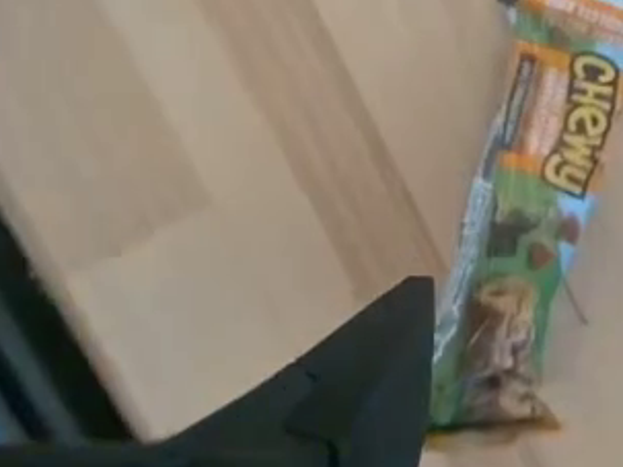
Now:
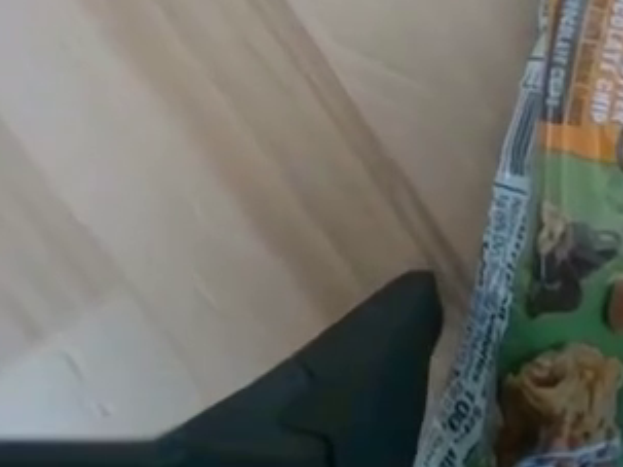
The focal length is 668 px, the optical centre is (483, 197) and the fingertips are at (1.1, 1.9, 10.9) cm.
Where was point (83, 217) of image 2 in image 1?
[194, 161]
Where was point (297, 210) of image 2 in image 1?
[332, 186]
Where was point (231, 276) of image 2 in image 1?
[283, 214]
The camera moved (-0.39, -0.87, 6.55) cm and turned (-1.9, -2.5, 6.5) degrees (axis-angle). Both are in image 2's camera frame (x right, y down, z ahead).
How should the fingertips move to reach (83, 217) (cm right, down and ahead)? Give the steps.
In image 1: (194, 161)
Lens distortion: small
Without the rotation = (194, 161) rotated by (1.9, 2.5, -6.5) degrees = (224, 170)
Parallax in x = 224 - 83 = 141 px
Pixels from centre = 224 - 483 = -259 px
Depth = (focal length * move right - pixels from centre * move ahead) / parallax = (668 * (-0.39) - (-259) * 6.55) / 141 = (-260.52 - (-1696.45)) / 141 = 1435.93 / 141 = 10.2 cm
Right of the camera = (x - centre x) * depth / focal length = (83 - 483) * 10.2 / 668 = -6.1 cm
Down from the camera = (y - centre y) * depth / focal length = (217 - 197) * 10.2 / 668 = 0.3 cm
Offset = (right, down, depth) - fingertips = (-6.1, 0.3, 10.2) - (1.1, 1.9, 10.9) = (-7.2, -1.6, -0.7) cm
Between the fingers? no
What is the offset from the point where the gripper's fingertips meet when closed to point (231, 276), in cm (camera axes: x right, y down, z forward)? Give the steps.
In image 1: (283, 214)
Lens distortion: small
Without the rotation = (283, 214) rotated by (1.9, 2.5, -6.5) degrees = (316, 212)
Parallax in x = 316 - 231 = 85 px
Pixels from centre = 316 - 483 = -167 px
Depth = (focal length * move right - pixels from centre * move ahead) / parallax = (668 * (-0.39) - (-167) * 6.55) / 85 = (-260.52 - (-1093.85)) / 85 = 833.33 / 85 = 9.8 cm
Right of the camera = (x - centre x) * depth / focal length = (231 - 483) * 9.8 / 668 = -3.7 cm
Down from the camera = (y - centre y) * depth / focal length = (276 - 197) * 9.8 / 668 = 1.2 cm
Offset = (right, down, depth) - fingertips = (-3.7, 1.2, 9.8) - (1.1, 1.9, 10.9) = (-4.8, -0.7, -1.1) cm
Between the fingers? maybe
